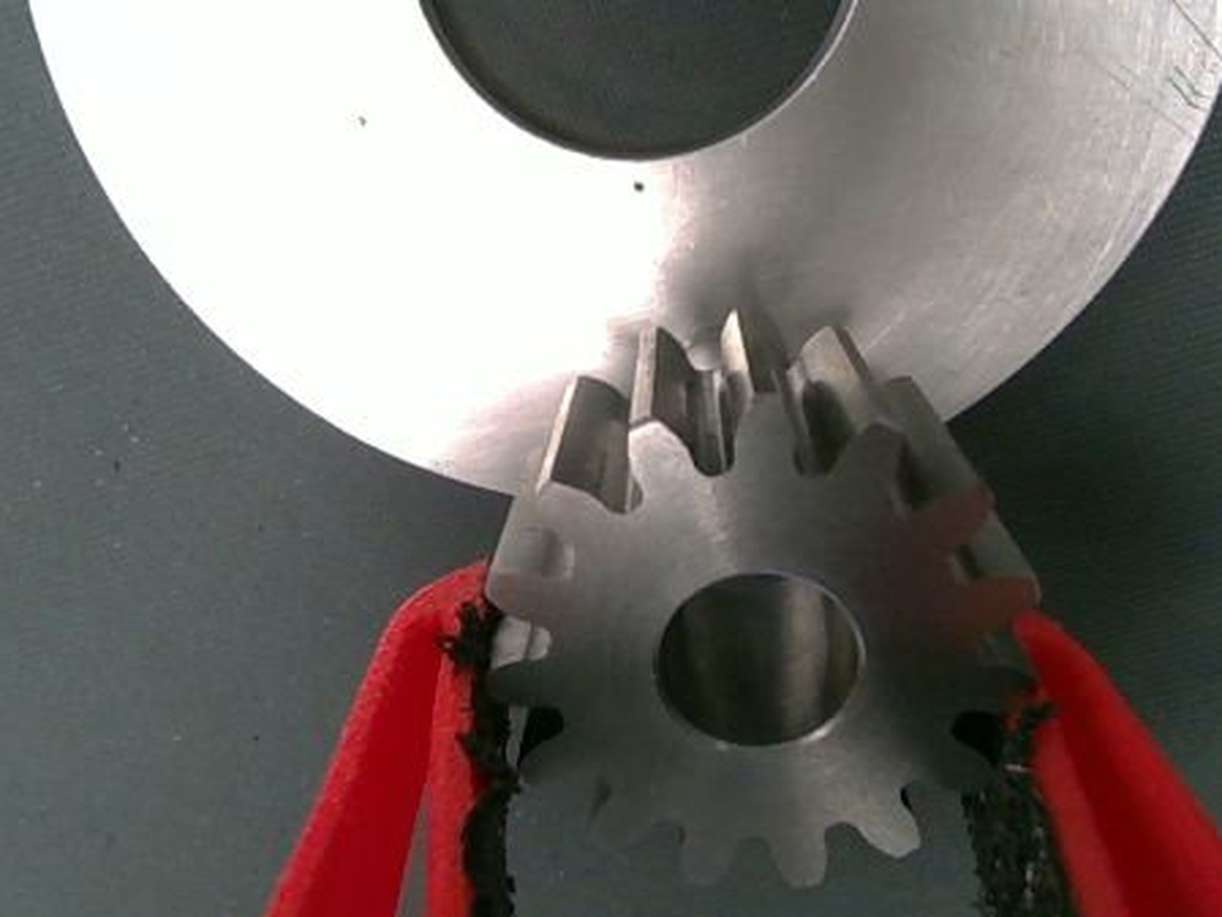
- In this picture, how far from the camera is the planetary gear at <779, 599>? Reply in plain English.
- The image puts the planetary gear at <779, 599> at a depth of 3.4 inches.
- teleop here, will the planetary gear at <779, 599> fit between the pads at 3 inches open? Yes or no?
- Yes
